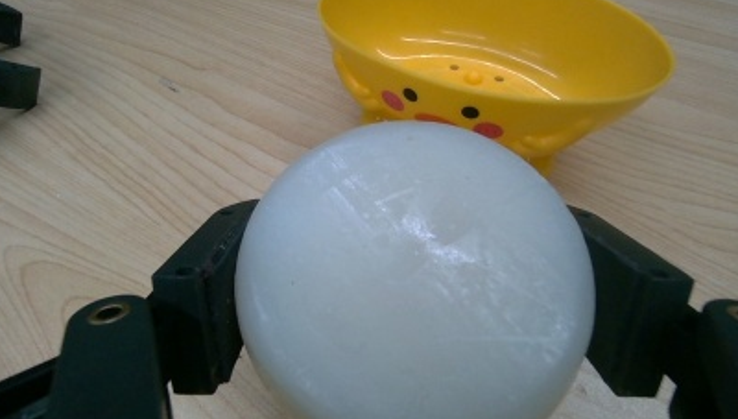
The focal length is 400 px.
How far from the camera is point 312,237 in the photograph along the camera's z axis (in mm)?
67

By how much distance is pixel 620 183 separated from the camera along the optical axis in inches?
6.68

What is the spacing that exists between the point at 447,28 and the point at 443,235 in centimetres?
15.7

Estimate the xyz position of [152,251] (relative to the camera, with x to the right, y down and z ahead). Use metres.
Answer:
(-0.090, 0.018, 0.164)

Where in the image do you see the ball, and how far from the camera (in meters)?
[416, 287], 0.063 meters

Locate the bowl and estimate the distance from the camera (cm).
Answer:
(499,65), 18.6 cm

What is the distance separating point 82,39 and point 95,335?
0.276m

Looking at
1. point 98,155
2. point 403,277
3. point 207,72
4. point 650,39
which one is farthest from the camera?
point 207,72

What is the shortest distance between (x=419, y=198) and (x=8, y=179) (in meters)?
0.220

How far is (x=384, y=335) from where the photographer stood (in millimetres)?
60

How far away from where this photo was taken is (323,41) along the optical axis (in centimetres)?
23.7

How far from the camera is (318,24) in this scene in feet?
0.811

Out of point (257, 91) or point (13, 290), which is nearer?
point (13, 290)

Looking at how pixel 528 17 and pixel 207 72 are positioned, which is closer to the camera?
pixel 528 17

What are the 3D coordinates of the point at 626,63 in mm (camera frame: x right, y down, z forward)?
(91, -52, 142)

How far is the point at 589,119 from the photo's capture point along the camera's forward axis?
12.4cm

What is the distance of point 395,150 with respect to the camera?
0.245 feet

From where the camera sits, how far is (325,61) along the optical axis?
22.6 cm

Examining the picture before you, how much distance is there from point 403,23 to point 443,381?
17.5cm
